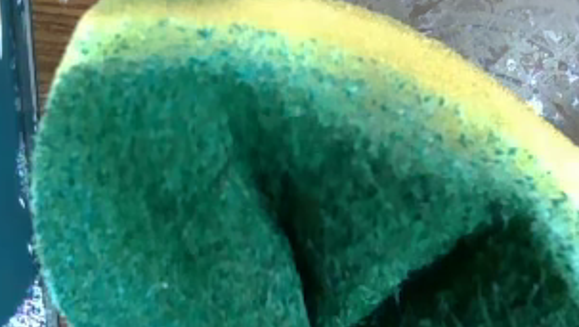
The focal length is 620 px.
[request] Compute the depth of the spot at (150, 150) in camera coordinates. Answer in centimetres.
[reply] roughly 6.3 centimetres
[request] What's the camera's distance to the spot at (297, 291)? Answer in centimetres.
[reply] roughly 6.8 centimetres
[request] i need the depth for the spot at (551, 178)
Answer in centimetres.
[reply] roughly 6.5 centimetres
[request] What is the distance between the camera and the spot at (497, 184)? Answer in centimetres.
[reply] roughly 6.4 centimetres
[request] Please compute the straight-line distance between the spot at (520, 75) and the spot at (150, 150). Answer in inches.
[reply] roughly 6.7 inches
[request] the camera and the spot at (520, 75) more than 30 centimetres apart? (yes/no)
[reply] no
